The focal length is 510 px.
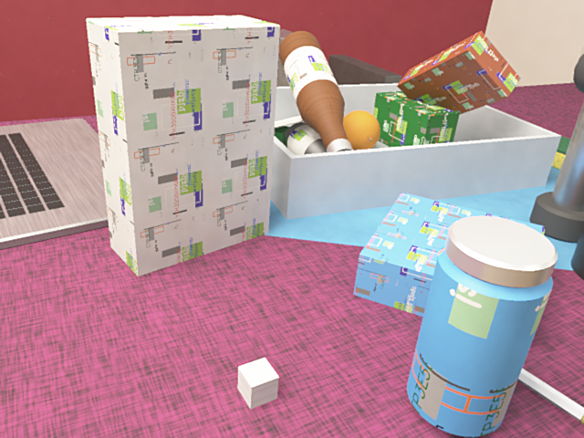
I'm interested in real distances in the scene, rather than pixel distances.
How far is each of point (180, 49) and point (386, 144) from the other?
1.609ft

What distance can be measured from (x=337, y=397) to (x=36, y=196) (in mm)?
408

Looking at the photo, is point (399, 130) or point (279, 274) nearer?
point (279, 274)

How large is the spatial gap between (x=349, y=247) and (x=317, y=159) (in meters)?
0.105

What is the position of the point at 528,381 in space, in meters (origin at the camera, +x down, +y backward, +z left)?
(0.120, -0.379, -0.174)

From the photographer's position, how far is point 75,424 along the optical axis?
0.327 m

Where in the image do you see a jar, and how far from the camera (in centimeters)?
(479, 323), 29.3 centimeters

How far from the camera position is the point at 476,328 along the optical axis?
295 mm

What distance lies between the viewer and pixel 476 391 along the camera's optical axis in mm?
314

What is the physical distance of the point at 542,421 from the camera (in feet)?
1.168

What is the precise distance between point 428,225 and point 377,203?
0.134 metres

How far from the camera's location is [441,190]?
2.178 ft

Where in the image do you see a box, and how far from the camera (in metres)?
(412, 121), 0.770 metres

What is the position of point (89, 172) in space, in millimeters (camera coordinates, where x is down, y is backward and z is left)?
(-57, -639, 251)

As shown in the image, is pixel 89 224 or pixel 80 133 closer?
pixel 89 224

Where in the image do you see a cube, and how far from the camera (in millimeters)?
[257,382], 342 millimeters

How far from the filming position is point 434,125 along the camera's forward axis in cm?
75.2

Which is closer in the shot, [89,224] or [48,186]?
[89,224]

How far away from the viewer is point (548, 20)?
178.5 centimetres

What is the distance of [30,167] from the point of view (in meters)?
0.639
